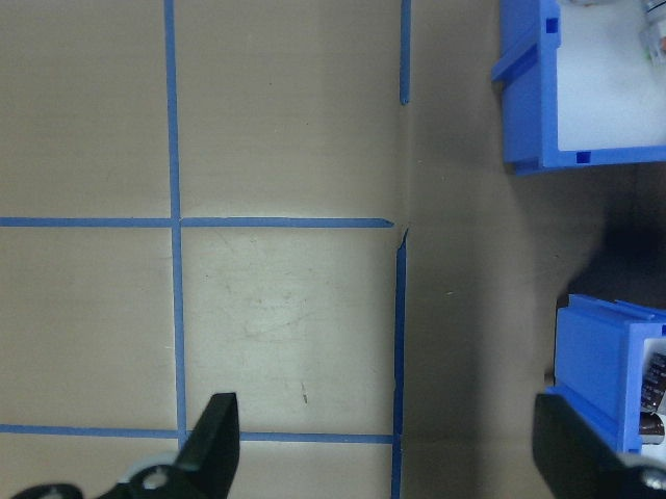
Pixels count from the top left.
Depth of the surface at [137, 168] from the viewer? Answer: That's 51.1 centimeters.
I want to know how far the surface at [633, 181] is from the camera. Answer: Estimated at 48.8 centimeters.
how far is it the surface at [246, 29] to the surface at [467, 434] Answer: About 48.7 centimeters.
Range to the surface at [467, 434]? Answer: 52.4 centimeters or so.
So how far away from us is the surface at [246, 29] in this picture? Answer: 49.1 centimeters or so.
